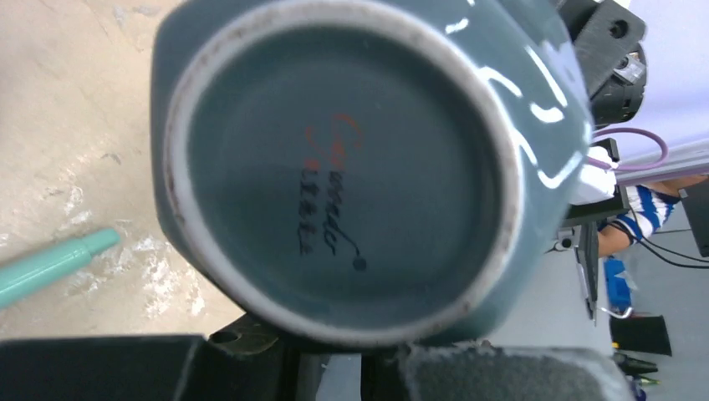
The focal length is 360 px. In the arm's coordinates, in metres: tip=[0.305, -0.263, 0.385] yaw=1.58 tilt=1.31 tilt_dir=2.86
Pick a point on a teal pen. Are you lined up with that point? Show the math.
Teal pen: at (33, 271)
Spot straight below the gripper: (98, 301)
Gap right in the image ≈ -0.063 m
Gap up in the image ≈ 0.022 m
Image right, in the arm's axes = (cos(yaw), sin(yaw)) = (cos(1.58), sin(1.58)) = (-0.009, 1.000)
Image up, in the arm's axes = (-sin(yaw), cos(yaw)) = (-1.000, -0.009)
Move = gap right × image right + gap up × image up = -0.063 × (-0.009, 1.000) + 0.022 × (-1.000, -0.009) = (-0.021, -0.063) m
Target = tip + move = (0.305, -0.263) + (-0.021, -0.063) = (0.284, -0.326) m
Length of the move = √((-0.021)² + (-0.063)²) = 0.066 m
Lined up (within 0.02 m)? 0.066 ≥ 0.02, so no
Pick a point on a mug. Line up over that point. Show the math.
Mug: at (370, 129)
Spot straight below the gripper: (98, 301)
Gap right in the image ≈ -0.066 m, after correcting for the viewing angle (in raw pixels, the point is right of the landing spot)
Gap up in the image ≈ 0.004 m
Image right, in the arm's axes = (cos(yaw), sin(yaw)) = (cos(1.58), sin(1.58)) = (-0.009, 1.000)
Image up, in the arm's axes = (-sin(yaw), cos(yaw)) = (-1.000, -0.009)
Move = gap right × image right + gap up × image up = -0.066 × (-0.009, 1.000) + 0.004 × (-1.000, -0.009) = (-0.003, -0.066) m
Target = tip + move = (0.305, -0.263) + (-0.003, -0.066) = (0.302, -0.329) m
Length of the move = √((-0.003)² + (-0.066)²) = 0.066 m
Lined up to begin with (within 0.02 m)? 0.066 ≥ 0.02, so no
